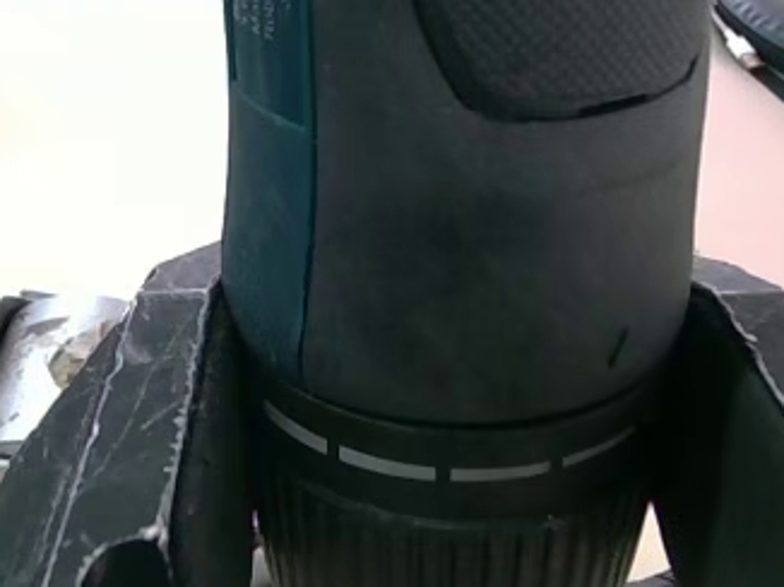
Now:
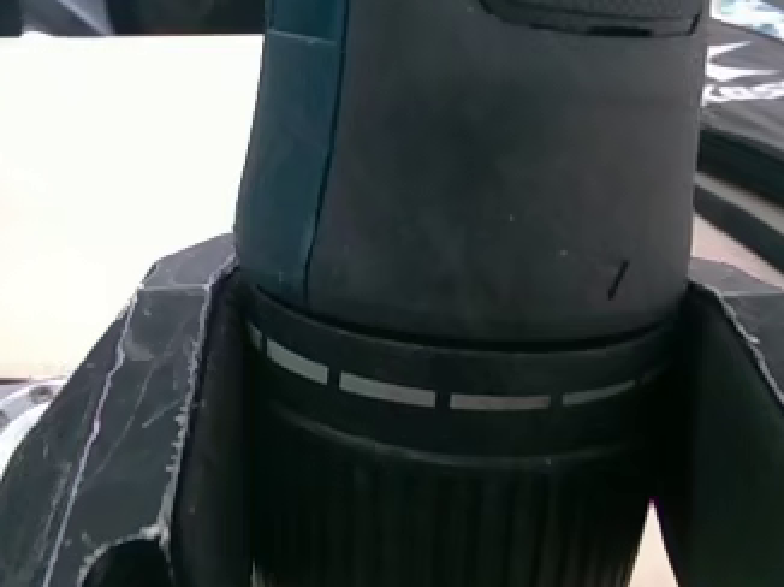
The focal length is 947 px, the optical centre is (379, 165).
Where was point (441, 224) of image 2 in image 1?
moved
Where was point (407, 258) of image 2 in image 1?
moved
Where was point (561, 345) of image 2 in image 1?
on the gripper
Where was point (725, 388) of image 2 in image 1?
on the gripper
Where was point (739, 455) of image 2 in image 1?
on the gripper
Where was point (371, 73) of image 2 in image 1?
moved
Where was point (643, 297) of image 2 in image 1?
on the gripper
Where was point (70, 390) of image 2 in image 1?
on the gripper
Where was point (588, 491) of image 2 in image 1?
on the gripper
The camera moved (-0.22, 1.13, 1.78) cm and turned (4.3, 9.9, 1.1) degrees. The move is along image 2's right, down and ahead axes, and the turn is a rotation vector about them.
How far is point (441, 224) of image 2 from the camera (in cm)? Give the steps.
Same point in image 1: it moved, so can't triangulate
Estimated depth ≈ 6.8 cm
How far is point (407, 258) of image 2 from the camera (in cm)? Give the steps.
Same point in image 1: it moved, so can't triangulate
Estimated depth ≈ 6.9 cm
